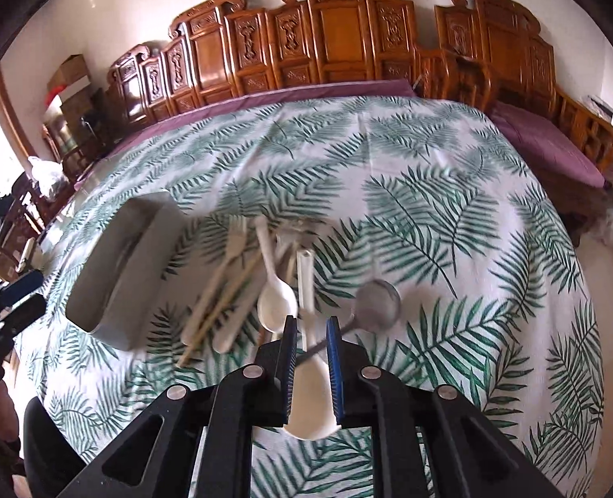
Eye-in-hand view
The distance between the camera and point <309, 192> comes out to 0.31m.
The camera is separated from point <387, 174> by 0.31m.
The camera sees the white spoon at <311, 403> at a depth of 0.15m.
From the viewpoint of this photo, point <481, 85> is 0.48m away.
Between point <387, 174> and the white spoon at <311, 403>, the distance is 0.28m.
Of point <219, 361> and point <492, 415>, the shallower in depth is point <492, 415>.
In camera coordinates, point <220, 106> has a depth of 1.06m.
Point <189, 78> lies at roughly 1.08m from the camera.
